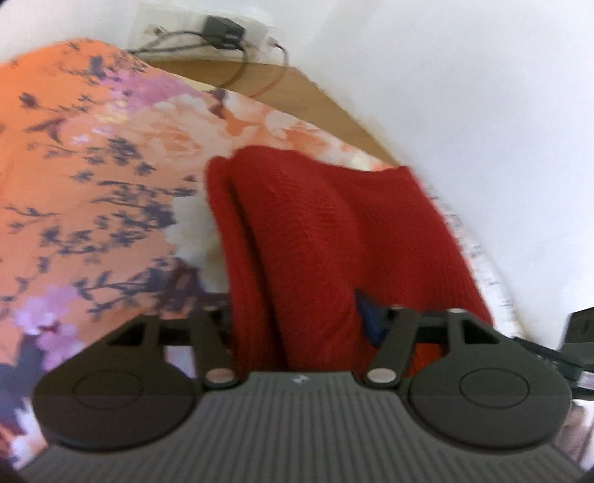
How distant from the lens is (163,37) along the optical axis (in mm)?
313

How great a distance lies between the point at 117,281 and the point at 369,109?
1.870ft

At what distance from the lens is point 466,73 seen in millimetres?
402

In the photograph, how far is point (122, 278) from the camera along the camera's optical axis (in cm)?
15.8

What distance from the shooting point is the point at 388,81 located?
1.656 ft

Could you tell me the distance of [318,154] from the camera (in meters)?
0.37

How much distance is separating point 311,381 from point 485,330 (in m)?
0.06

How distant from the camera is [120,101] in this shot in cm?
23.9

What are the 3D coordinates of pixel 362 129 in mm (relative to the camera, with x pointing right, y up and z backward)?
(134, 219, -574)

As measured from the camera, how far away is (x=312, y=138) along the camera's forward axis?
38.4 cm

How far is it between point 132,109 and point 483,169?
58.9 cm

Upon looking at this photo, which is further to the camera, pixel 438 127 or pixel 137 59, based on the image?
pixel 438 127

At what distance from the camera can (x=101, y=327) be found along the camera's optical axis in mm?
131

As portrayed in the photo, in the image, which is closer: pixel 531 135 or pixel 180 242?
pixel 180 242

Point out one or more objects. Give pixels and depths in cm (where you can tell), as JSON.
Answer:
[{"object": "bed", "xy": [85, 156], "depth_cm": 18.8}, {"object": "red knit garment", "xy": [307, 237]}, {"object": "white wall", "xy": [463, 93], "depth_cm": 42.3}]

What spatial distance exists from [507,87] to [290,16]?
1.505 ft

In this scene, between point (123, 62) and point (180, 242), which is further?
point (123, 62)

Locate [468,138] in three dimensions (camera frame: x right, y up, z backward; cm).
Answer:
(32.8, 17.9, -45.4)
